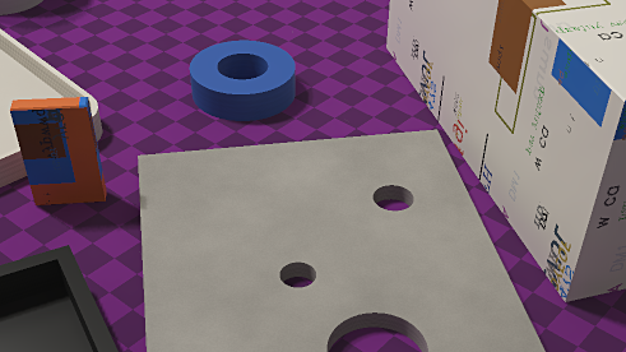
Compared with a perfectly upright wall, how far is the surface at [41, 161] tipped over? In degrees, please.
0
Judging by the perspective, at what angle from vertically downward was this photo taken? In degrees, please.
53
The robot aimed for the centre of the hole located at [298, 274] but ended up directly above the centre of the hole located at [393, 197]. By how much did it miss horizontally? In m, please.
0.079
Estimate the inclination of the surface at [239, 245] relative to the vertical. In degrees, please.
90
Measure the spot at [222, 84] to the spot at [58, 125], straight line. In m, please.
0.122
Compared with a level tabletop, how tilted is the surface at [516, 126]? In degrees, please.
90
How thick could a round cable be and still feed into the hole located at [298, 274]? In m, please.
0.018
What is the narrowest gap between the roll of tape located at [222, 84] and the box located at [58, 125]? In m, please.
0.092
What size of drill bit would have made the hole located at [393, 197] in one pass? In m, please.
0.022
